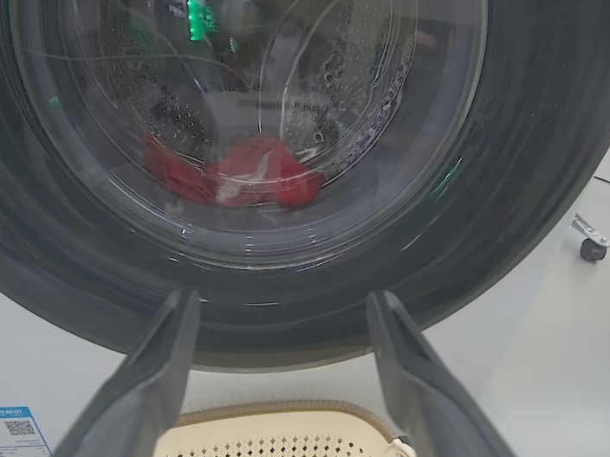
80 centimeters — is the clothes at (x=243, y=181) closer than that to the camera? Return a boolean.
true
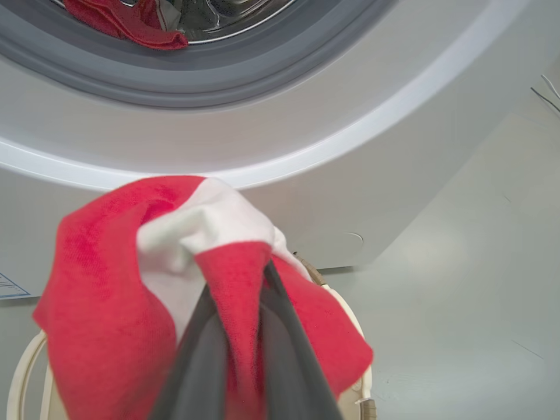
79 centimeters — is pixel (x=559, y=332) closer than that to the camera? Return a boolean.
true
